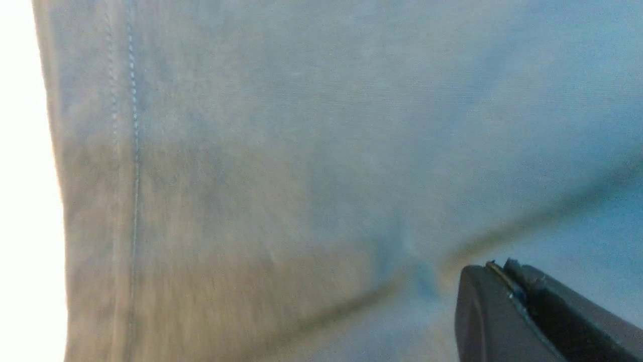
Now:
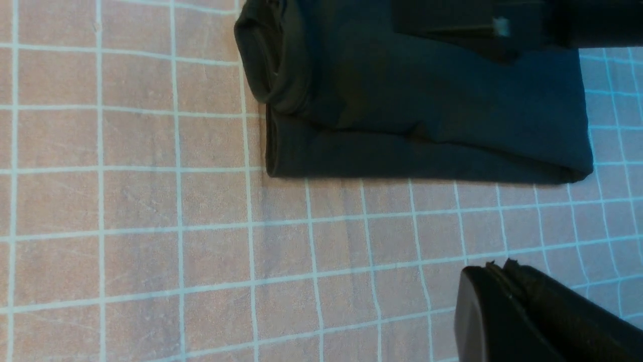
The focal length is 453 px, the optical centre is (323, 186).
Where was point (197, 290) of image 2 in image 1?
out of view
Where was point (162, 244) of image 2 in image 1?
out of view
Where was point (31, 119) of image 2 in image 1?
out of view
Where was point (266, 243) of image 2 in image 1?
out of view
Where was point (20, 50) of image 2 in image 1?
out of view
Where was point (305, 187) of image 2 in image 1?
out of view
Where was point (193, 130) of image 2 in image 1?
out of view
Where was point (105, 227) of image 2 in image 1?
out of view
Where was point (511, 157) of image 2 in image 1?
out of view
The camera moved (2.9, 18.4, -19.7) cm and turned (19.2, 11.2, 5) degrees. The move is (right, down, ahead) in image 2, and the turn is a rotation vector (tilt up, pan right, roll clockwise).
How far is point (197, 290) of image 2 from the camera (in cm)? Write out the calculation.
Match in image 1: out of view, so can't triangulate
Estimated depth ≈ 30.7 cm
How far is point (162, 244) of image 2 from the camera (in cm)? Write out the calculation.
Match in image 1: out of view, so can't triangulate
Estimated depth ≈ 30.2 cm
